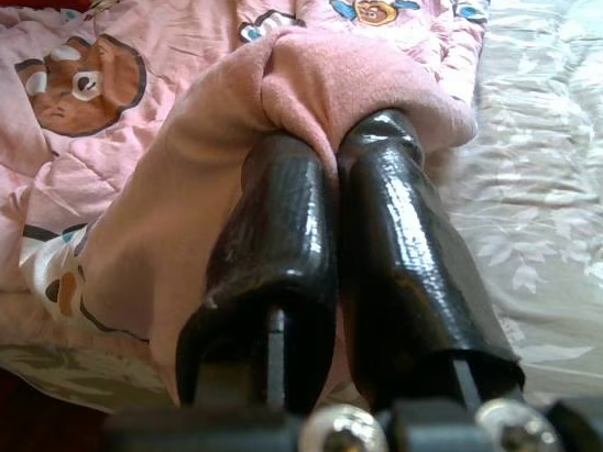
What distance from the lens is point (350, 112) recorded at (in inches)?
3.14

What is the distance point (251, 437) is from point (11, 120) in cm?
61.0

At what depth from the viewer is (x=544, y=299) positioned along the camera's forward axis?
39.8cm

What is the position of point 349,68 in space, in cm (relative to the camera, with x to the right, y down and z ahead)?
(0.9, -3.0, 8.3)

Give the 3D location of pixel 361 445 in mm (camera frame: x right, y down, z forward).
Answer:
(8, 29, 58)

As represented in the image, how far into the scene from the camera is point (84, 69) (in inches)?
24.29

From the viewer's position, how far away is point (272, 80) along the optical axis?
8.4 cm

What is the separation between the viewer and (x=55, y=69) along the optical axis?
0.618 meters

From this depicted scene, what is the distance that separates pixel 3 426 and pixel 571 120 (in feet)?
3.443

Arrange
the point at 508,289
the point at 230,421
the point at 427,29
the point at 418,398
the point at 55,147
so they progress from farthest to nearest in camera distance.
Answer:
the point at 427,29 > the point at 55,147 > the point at 508,289 > the point at 418,398 > the point at 230,421

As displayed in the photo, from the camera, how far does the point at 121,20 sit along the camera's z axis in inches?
26.27

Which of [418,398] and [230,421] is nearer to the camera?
[230,421]

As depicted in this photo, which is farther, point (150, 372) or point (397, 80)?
point (150, 372)

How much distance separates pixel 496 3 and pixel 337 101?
30.64 inches

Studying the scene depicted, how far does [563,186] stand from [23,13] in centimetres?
84.1

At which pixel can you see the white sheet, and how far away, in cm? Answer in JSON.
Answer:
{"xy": [580, 138], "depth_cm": 51.4}

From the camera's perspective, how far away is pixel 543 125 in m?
0.528

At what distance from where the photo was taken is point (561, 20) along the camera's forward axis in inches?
26.15
